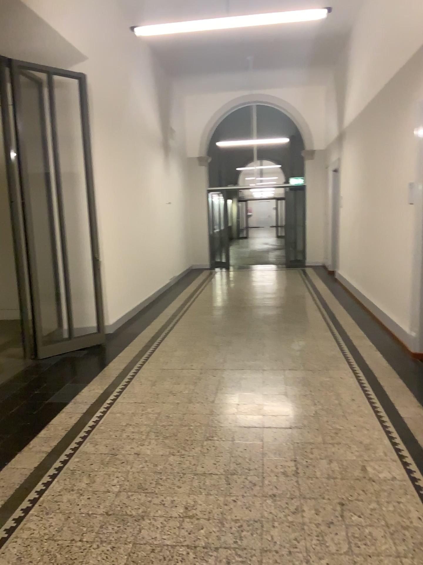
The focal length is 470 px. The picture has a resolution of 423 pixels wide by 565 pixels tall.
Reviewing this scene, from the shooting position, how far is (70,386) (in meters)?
4.19

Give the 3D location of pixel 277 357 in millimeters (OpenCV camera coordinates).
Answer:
(685, 829, 4777)

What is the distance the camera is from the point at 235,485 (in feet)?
8.52

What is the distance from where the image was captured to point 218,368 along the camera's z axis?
4520 millimetres

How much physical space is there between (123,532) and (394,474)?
1525 mm

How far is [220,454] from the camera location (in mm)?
2934

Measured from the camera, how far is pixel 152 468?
281cm

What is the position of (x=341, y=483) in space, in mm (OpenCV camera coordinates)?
(725, 1145, 2590)

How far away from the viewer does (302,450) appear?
2.95 metres

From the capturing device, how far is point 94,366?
4711 mm

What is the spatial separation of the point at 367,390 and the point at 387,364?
701 millimetres

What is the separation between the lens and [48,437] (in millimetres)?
3244

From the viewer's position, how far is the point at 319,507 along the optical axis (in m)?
2.38

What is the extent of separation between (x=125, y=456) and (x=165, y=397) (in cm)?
94

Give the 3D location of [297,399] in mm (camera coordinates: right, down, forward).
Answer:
(694, 983, 3736)

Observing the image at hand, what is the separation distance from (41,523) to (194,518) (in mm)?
768
